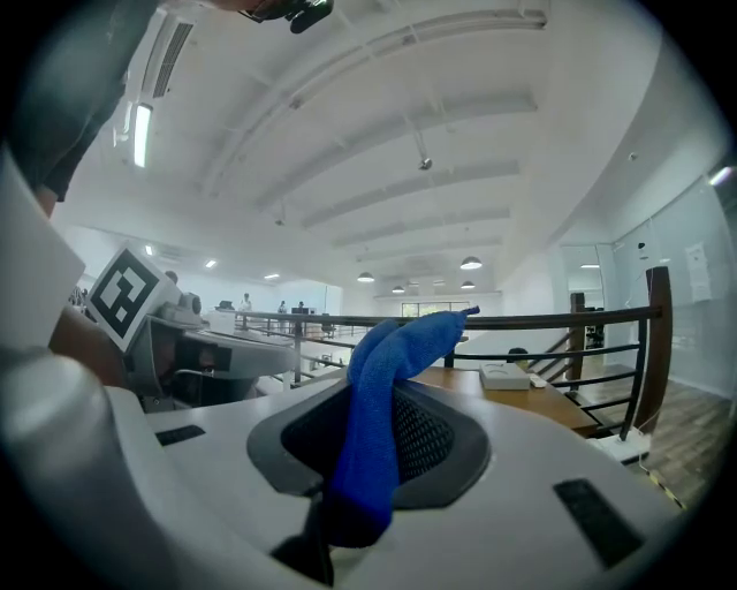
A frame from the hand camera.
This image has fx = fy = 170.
Work out how far the spot at pixel (233,198) is from the camera's viewpoint. A rough figure will do.
Answer:
289 centimeters
Is the spot at pixel (238,203) more distant from the camera than 170 centimeters?
Answer:
yep
Is the spot at pixel (271,195) further away from the camera than the spot at pixel (293,256)?
Answer:
nope
What's the range from the camera to the spot at pixel (344,164)? A rough figure will do.
Answer:
264 centimeters
Estimate the true distance between the spot at pixel (290,142) and the spot at pixel (271,195). A rough figure will do.
Answer:
143 centimeters
What is the depth value of the spot at pixel (434,211)? A rough figure will do.
Answer:
379 centimeters
Next, the distance between the spot at pixel (434,211) and the spot at pixel (238,203). A rough figure will do.
Answer:
449 centimeters
Range to the spot at pixel (290,142)? A rough figure will do.
Answer:
203 centimeters
